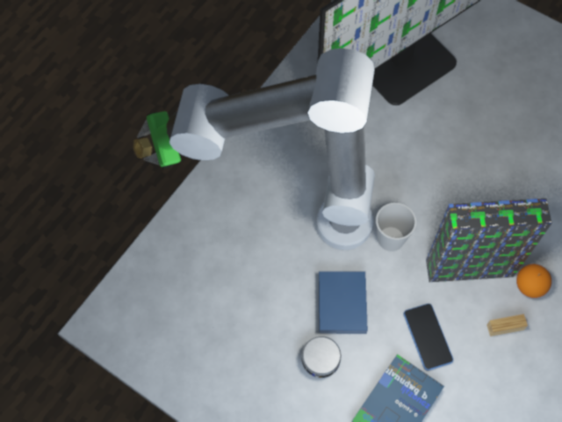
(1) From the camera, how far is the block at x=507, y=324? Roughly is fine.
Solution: about 1.8 metres
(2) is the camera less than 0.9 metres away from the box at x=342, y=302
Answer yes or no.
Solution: no
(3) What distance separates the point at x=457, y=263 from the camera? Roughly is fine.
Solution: about 1.8 metres
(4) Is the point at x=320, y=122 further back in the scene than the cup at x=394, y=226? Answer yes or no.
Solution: no
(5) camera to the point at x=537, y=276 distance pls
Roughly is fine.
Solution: about 1.8 metres
